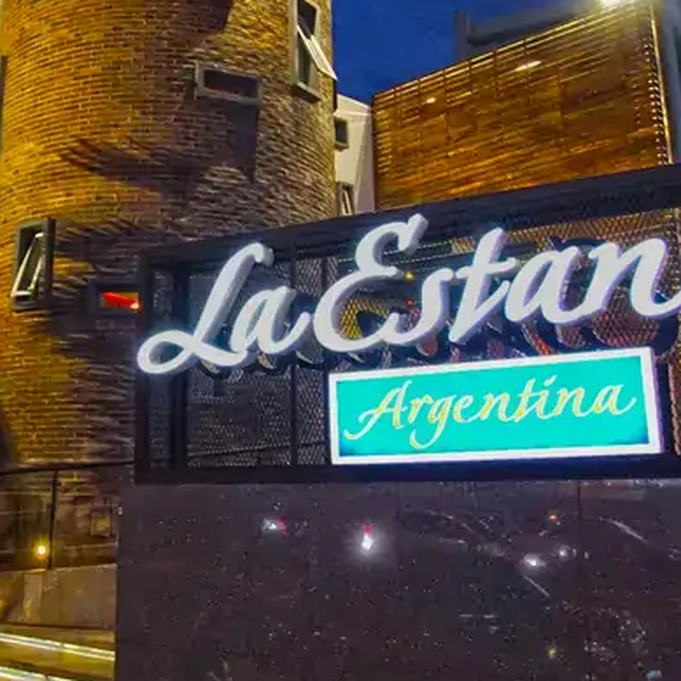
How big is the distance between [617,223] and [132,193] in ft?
25.0

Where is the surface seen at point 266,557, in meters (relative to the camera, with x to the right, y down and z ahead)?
(-0.36, 1.02, 4.81)

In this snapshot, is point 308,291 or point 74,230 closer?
point 308,291

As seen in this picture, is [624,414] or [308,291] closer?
[624,414]

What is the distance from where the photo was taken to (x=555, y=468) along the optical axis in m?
4.38

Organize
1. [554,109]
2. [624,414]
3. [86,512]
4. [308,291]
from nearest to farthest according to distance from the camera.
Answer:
[624,414] < [308,291] < [86,512] < [554,109]

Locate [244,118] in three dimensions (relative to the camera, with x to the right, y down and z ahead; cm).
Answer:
(-142, -330, 1437)

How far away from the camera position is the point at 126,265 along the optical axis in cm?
1338

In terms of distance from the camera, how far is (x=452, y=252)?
507cm

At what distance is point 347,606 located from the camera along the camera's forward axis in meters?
4.65

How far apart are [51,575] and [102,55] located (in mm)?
7315

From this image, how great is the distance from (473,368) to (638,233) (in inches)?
42.0

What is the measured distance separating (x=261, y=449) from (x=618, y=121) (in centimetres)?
1340

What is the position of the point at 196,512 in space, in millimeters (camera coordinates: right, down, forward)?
(-717, 843, 4963)

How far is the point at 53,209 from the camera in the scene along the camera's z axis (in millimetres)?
13609

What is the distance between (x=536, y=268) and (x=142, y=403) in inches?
85.3

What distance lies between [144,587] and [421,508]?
1495 mm

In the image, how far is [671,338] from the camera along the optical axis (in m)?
4.41

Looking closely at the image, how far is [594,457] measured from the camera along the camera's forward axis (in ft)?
14.2

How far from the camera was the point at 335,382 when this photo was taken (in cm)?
494

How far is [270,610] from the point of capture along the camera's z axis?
4783 millimetres

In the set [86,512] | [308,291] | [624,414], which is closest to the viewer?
[624,414]

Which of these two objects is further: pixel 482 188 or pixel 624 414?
pixel 482 188
